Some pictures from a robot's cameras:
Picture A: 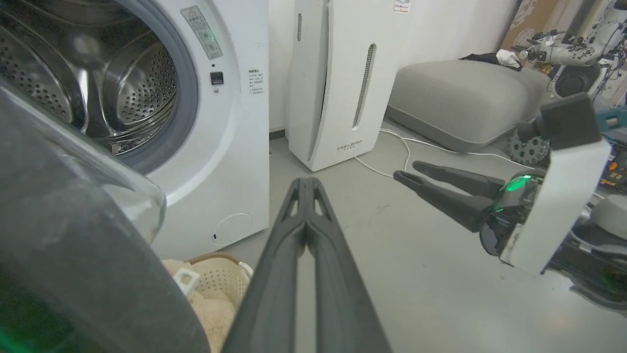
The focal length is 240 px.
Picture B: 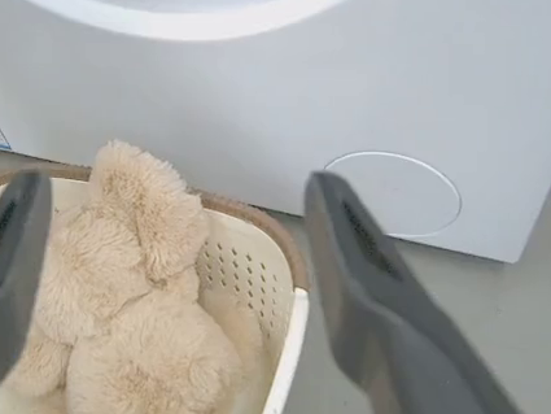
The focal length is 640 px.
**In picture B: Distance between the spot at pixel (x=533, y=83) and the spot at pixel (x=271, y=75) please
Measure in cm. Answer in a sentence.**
The straight-line distance between the spot at pixel (x=533, y=83) and the spot at pixel (x=271, y=75) is 17.5 cm.

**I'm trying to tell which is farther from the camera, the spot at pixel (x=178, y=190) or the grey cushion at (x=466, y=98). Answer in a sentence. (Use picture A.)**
Of the spot at pixel (x=178, y=190) and the grey cushion at (x=466, y=98), the more distant from the viewpoint is the grey cushion at (x=466, y=98).

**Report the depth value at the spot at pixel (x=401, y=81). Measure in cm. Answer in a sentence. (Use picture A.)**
Looking through the camera, the spot at pixel (x=401, y=81) is about 137.6 cm away.

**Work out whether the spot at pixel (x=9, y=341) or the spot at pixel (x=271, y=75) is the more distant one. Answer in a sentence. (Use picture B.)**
Looking at the spot at pixel (x=9, y=341) and the spot at pixel (x=271, y=75), the one further back is the spot at pixel (x=271, y=75).

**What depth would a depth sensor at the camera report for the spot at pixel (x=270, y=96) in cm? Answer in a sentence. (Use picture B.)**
The depth of the spot at pixel (x=270, y=96) is 50.4 cm.

